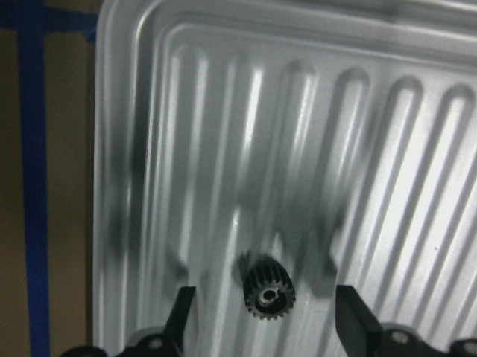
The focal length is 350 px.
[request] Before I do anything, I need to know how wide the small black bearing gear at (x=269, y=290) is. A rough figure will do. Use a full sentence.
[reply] Side to side, the width of the small black bearing gear at (x=269, y=290) is about 2 cm.
